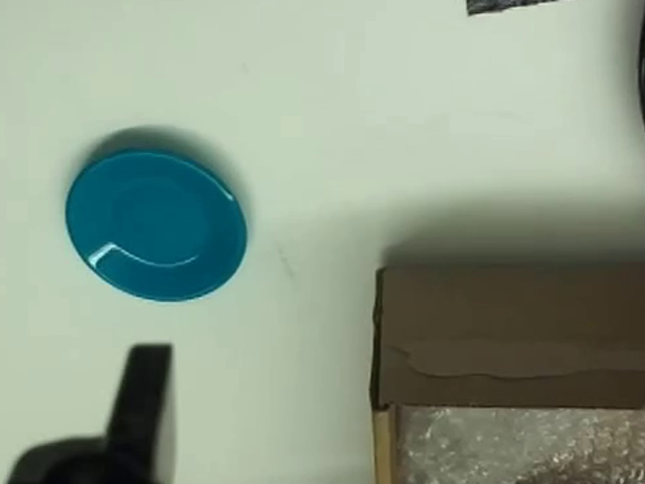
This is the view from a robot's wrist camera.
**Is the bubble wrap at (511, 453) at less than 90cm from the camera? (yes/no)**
yes

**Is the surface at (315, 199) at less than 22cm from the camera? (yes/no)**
no

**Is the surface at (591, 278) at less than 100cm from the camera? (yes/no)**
yes

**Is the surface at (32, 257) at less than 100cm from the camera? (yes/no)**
yes

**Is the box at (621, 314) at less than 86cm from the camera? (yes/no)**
yes

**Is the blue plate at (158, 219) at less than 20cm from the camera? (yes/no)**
no

